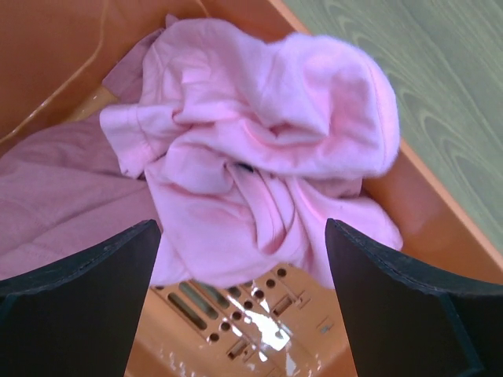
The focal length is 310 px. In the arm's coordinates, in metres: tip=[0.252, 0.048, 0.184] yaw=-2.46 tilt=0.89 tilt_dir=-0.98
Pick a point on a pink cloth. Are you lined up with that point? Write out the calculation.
Pink cloth: pixel (299, 107)
Spot straight below the gripper: (234, 214)
Gap right in the image: about 0.028 m
Gap up in the image: about 0.056 m
Image right, in the arm's axes = (cos(yaw), sin(yaw)) = (cos(-2.46), sin(-2.46)) = (-0.777, -0.630)
Image up, in the arm's axes = (-sin(yaw), cos(yaw)) = (0.630, -0.777)
Move = gap right * image right + gap up * image up = 0.028 * (-0.777, -0.630) + 0.056 * (0.630, -0.777) = (0.014, -0.061) m
New position = tip + move = (0.252, 0.048) + (0.014, -0.061) = (0.266, -0.013) m
Distance to move = sqrt(0.014^2 + (-0.061)^2) = 0.063 m
Lined up (within 0.02 m)? 0.063 >= 0.02, so no
